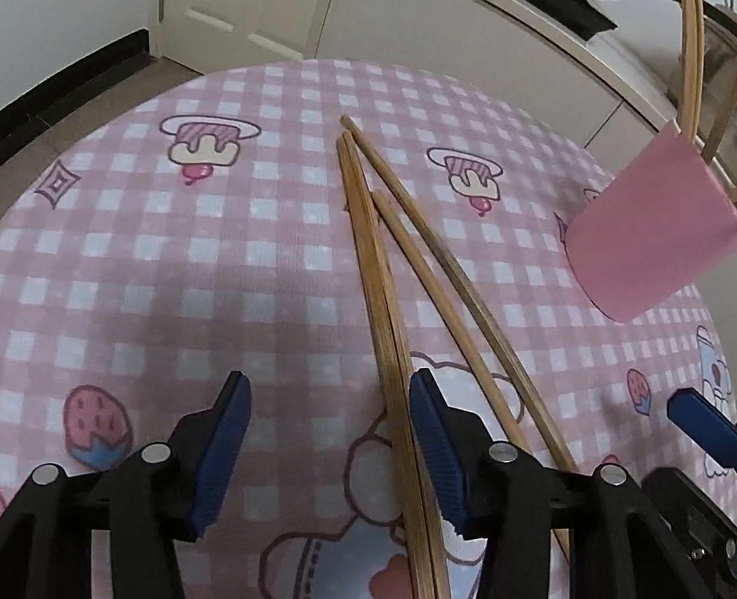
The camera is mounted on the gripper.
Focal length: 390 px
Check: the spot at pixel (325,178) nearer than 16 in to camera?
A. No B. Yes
B

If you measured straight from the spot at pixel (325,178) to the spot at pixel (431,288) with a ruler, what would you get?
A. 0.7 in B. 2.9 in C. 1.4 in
B

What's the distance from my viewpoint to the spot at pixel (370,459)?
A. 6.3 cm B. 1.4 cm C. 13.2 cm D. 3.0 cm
C

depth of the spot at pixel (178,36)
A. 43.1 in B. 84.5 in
A

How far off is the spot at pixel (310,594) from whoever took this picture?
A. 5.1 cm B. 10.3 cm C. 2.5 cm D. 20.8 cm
B

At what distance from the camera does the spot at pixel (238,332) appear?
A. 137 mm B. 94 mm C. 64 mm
A

